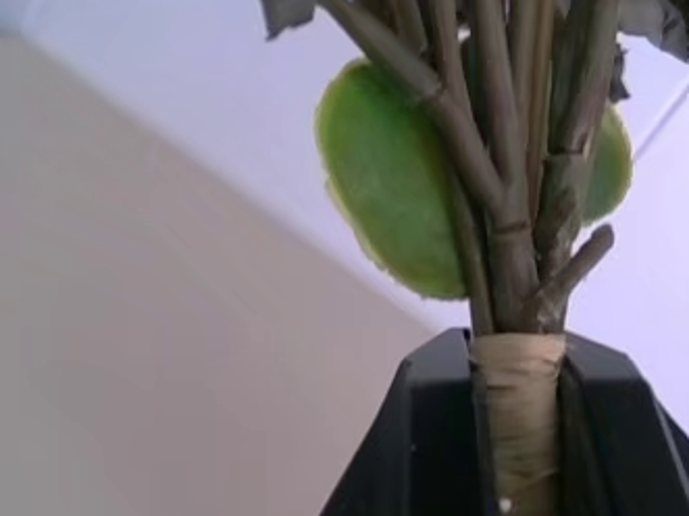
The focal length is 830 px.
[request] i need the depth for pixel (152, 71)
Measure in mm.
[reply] About 583 mm.
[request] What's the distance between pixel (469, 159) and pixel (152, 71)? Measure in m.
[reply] About 0.524 m.
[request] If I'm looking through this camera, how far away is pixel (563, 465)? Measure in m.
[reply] About 0.081 m.
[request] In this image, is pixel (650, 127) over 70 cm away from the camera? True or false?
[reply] False.
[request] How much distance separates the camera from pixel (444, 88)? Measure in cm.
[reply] About 9.5 cm.
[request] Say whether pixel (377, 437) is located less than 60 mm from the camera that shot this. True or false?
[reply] False.
